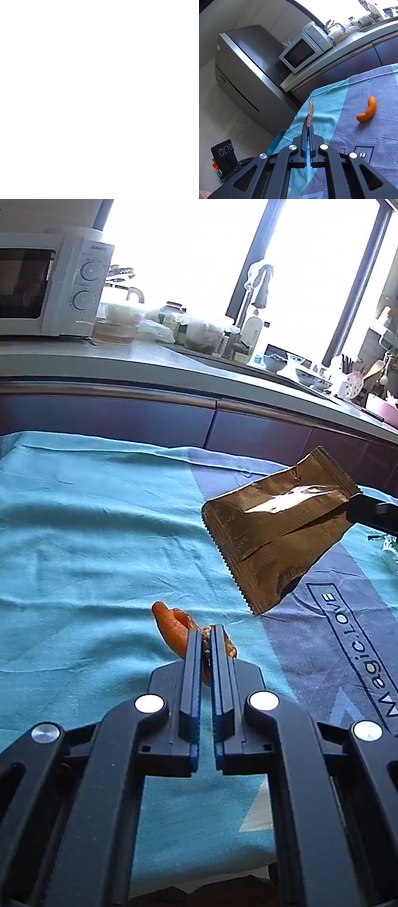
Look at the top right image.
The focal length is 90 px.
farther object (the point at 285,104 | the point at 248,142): the point at 248,142
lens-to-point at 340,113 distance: 0.234 m
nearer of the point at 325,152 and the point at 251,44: the point at 325,152
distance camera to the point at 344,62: 0.473 m
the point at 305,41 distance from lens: 0.632 m
